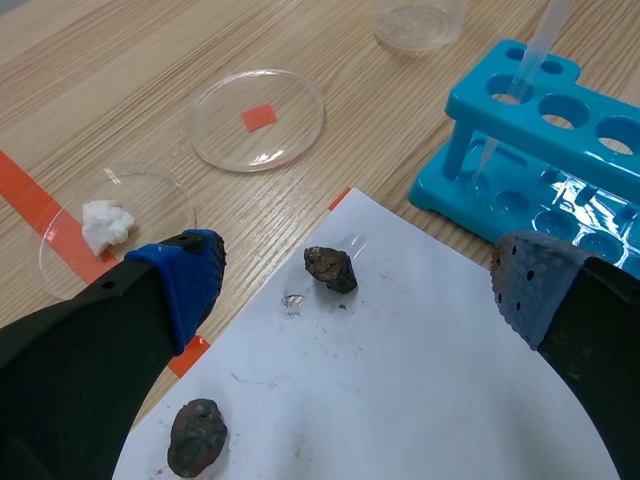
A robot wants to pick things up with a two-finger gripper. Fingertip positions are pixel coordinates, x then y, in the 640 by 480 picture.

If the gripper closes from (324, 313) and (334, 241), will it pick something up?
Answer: Yes

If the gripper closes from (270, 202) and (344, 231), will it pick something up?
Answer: No

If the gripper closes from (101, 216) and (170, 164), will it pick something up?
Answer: No

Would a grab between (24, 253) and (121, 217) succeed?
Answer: No

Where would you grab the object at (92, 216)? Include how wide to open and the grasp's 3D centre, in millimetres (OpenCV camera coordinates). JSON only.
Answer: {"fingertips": [[71, 260], [146, 201]], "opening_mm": 51, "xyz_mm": [-122, -10, 223]}

